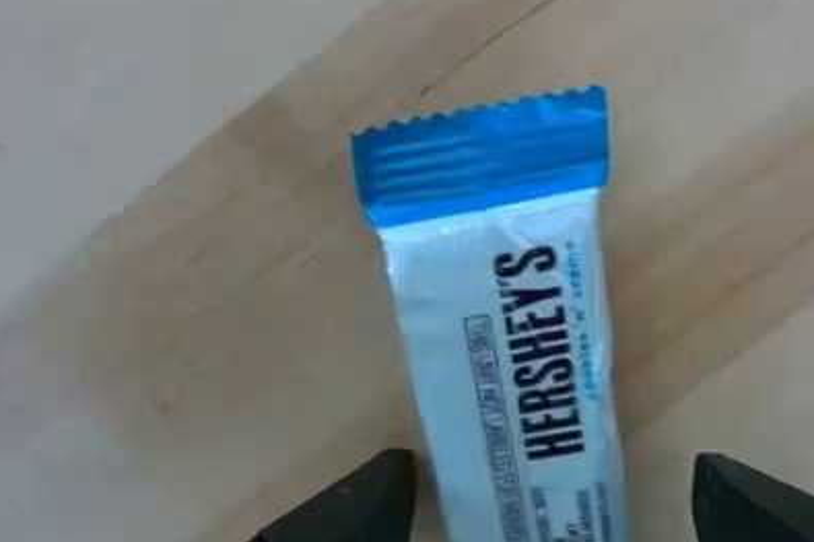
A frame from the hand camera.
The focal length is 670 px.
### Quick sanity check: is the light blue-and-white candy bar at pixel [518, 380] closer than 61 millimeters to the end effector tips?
Yes.

